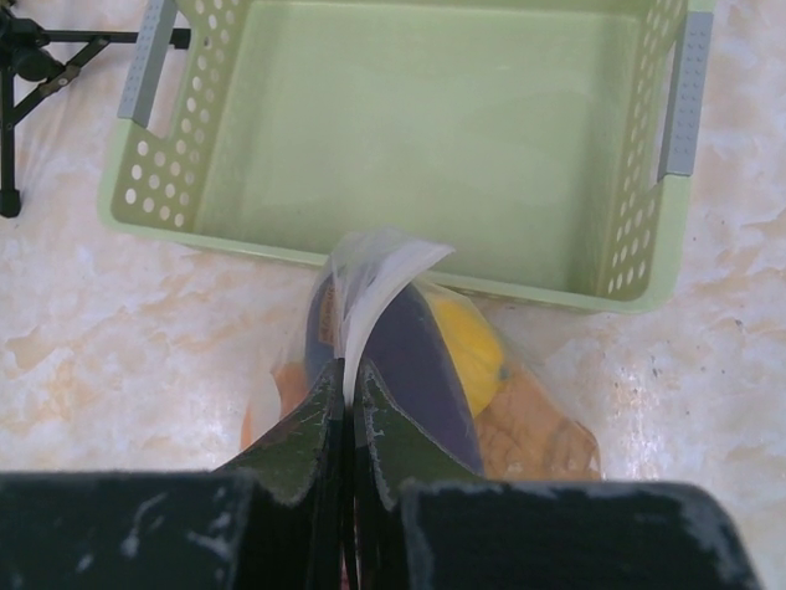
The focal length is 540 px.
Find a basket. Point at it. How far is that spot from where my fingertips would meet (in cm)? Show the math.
Where the fingertips would meet: pixel (351, 369), depth ≈ 14.9 cm
Basket: pixel (468, 118), depth ≈ 34.5 cm
Ahead = object depth − fingertip depth = 34.5 − 14.9 = 19.6 cm
Right of the fingertips ≈ 7.0 cm
Down from the fingertips ≈ -13.4 cm
Total distance = √(ahead² + right² + down²) = √(19.6² + 7.0² + (-13.4)²) = 24.8 cm
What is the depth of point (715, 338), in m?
0.30
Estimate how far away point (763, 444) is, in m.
0.28
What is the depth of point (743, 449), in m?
0.29
